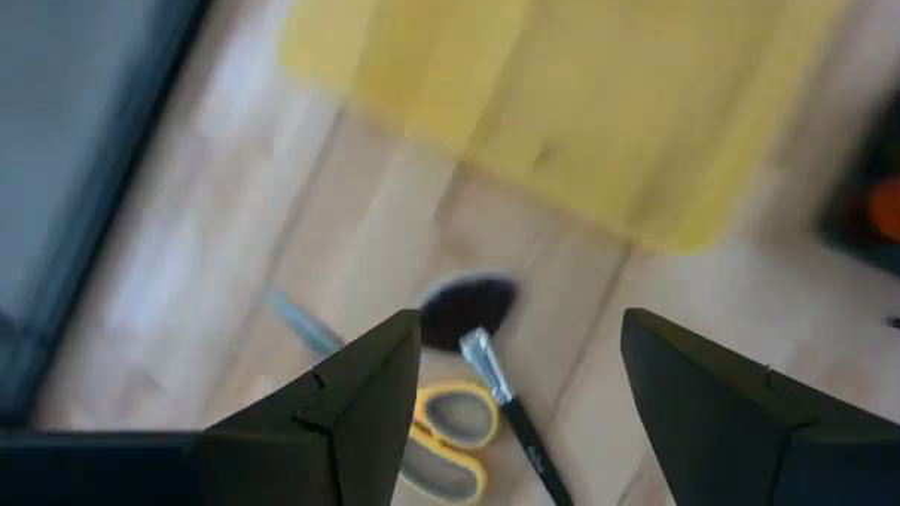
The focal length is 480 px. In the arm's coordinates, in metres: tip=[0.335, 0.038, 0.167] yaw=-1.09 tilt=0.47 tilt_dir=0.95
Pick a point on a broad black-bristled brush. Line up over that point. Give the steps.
Broad black-bristled brush: at (491, 372)
Going straight down, the gripper lands at: (568, 294)
Gap right in the picture: about -0.046 m
Gap up in the picture: about -0.048 m
Picture right, in the arm's axes = (cos(yaw), sin(yaw)) = (cos(-1.09), sin(-1.09)) = (0.462, -0.887)
Picture up, in the arm's axes = (-sin(yaw), cos(yaw)) = (0.887, 0.462)
Move = gap right * picture right + gap up * picture up = -0.046 * (0.462, -0.887) + (-0.048) * (0.887, 0.462) = (-0.064, 0.019) m
New position = tip + move = (0.335, 0.038) + (-0.064, 0.019) = (0.271, 0.057) m
Length of the move = sqrt((-0.064)^2 + 0.019^2) = 0.067 m
Lined up to begin with (within 0.02 m)? 0.067 >= 0.02, so no
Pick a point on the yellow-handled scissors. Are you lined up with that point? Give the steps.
Yellow-handled scissors: at (439, 445)
Going straight down, the gripper lands at: (568, 294)
Gap right in the picture: about -0.079 m
Gap up in the picture: about -0.092 m
Picture right, in the arm's axes = (cos(yaw), sin(yaw)) = (cos(-1.09), sin(-1.09)) = (0.462, -0.887)
Picture up, in the arm's axes = (-sin(yaw), cos(yaw)) = (0.887, 0.462)
Move = gap right * picture right + gap up * picture up = -0.079 * (0.462, -0.887) + (-0.092) * (0.887, 0.462) = (-0.118, 0.028) m
New position = tip + move = (0.335, 0.038) + (-0.118, 0.028) = (0.217, 0.066) m
Length of the move = sqrt((-0.118)^2 + 0.028^2) = 0.121 m
Lined up (within 0.02 m)? 0.121 >= 0.02, so no
